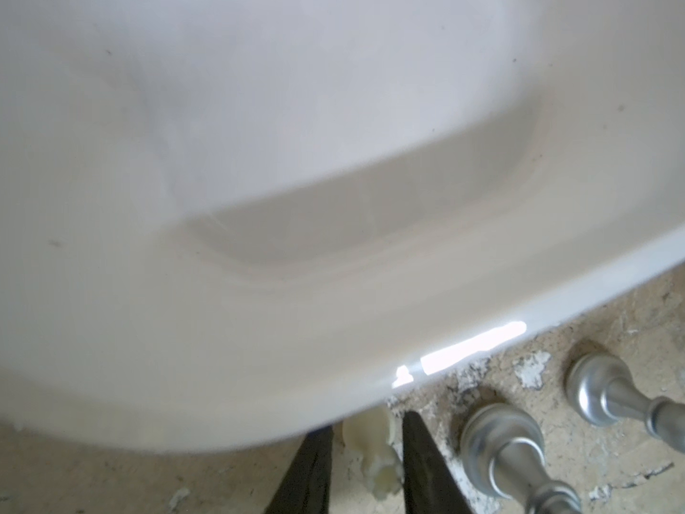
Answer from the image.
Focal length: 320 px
Operator: Could you estimate how far the surface at (196, 116) is from the camera in centimeters? Use a full sentence.
Robot: Along the camera's viewing axis, the surface at (196, 116) is 10.1 centimeters out.
Operator: What distance separates the surface at (158, 66) from the camera in centimeters? Use a full sentence.
Robot: The photo places the surface at (158, 66) at a depth of 9.9 centimeters.
Operator: Depth reading at the surface at (97, 0) in centimeters? Use a full sentence.
Robot: From the lens, the surface at (97, 0) is about 9.7 centimeters away.
Operator: For this image, determine the depth of the surface at (607, 418). Report lengths in centimeters. Use a full sentence.
Robot: The surface at (607, 418) appears at a camera distance of 10.9 centimeters.
Operator: At what distance from the camera does the surface at (679, 335) appear in centimeters? Use a full sentence.
Robot: In camera coordinates, the surface at (679, 335) has a depth of 12.5 centimeters.
Operator: the depth at the surface at (476, 16) in centimeters? Use a full sentence.
Robot: Along the camera's viewing axis, the surface at (476, 16) is 10.7 centimeters out.
Operator: Give the depth of the surface at (244, 490) relative to the camera. Report lengths in centimeters. Use a full sentence.
Robot: The camera is separated from the surface at (244, 490) by 10.9 centimeters.
Operator: how far away is the surface at (244, 490) from the surface at (196, 116)
Report lengths in centimeters. Use a full sentence.
Robot: The surface at (196, 116) and the surface at (244, 490) sit about 11.2 centimeters from each other.
